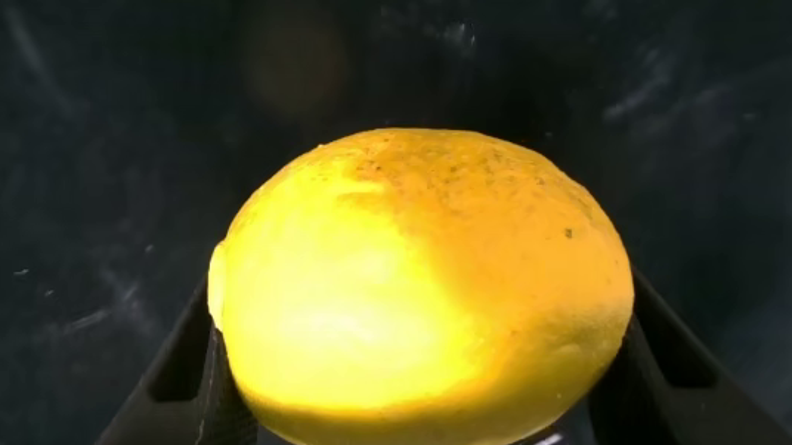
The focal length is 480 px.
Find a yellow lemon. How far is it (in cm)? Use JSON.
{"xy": [420, 280], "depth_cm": 6.5}
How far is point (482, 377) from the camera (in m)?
0.066
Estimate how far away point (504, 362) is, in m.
0.067
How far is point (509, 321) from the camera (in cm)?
6.6
